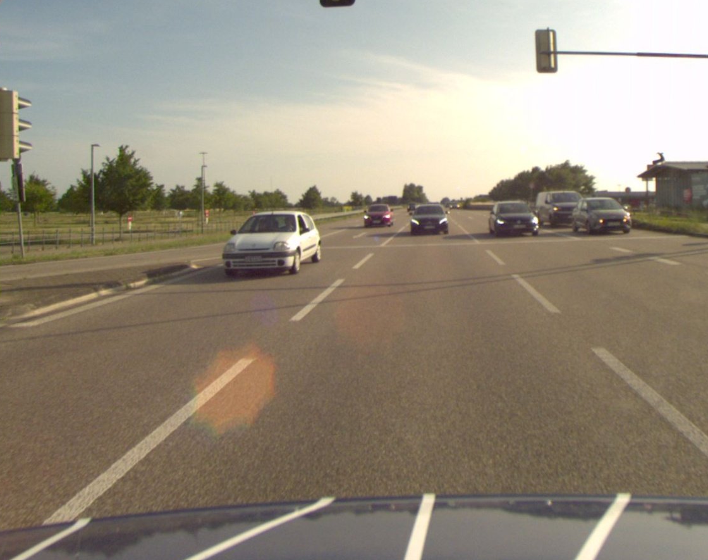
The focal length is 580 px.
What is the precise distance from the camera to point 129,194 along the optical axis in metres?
52.3

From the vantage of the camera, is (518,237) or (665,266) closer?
(665,266)

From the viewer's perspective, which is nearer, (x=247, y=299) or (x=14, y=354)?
(x=14, y=354)

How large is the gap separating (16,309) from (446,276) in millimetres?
7775

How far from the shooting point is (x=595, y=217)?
2188 cm

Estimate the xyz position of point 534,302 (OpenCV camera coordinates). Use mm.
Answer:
(2964, 350, 9068)

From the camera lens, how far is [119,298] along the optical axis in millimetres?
11670

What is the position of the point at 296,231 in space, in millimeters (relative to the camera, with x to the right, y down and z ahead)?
(-1204, -1182, 13690)

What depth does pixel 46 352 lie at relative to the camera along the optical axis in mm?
7657

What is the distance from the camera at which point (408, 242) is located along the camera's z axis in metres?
23.4

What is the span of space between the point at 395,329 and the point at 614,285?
4.93 m

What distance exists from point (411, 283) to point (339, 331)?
14.2 ft

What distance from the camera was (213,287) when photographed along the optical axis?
1250 centimetres

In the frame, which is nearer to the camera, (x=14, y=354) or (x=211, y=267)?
(x=14, y=354)

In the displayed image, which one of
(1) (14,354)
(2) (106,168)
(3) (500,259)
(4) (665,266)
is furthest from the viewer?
(2) (106,168)

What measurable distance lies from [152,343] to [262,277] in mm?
6083

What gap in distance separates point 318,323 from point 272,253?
4.65m

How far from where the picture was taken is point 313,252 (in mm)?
14768

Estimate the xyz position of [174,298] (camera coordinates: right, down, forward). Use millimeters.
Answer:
(-3202, 275, 11375)

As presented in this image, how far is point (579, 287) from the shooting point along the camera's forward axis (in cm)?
1018

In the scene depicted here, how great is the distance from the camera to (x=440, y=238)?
24367 mm

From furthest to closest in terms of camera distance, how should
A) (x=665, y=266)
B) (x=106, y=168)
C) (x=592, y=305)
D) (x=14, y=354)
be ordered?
(x=106, y=168), (x=665, y=266), (x=592, y=305), (x=14, y=354)

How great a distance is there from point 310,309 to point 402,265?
19.8ft
